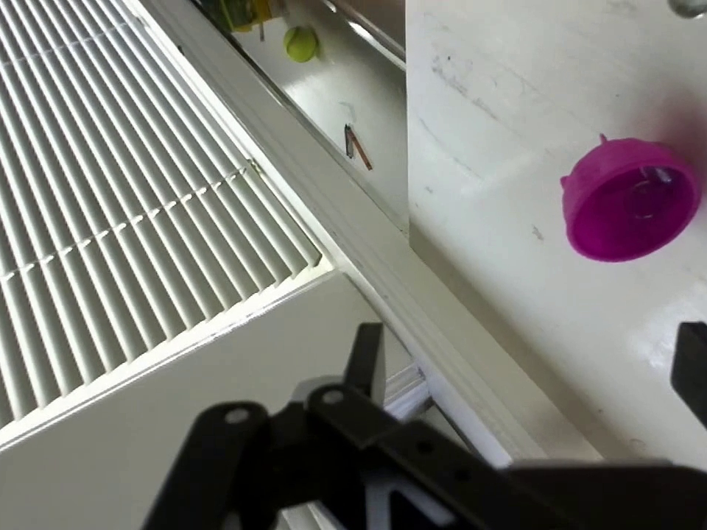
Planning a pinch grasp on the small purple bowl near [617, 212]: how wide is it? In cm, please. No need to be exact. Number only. 6
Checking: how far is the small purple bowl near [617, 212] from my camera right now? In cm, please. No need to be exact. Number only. 26
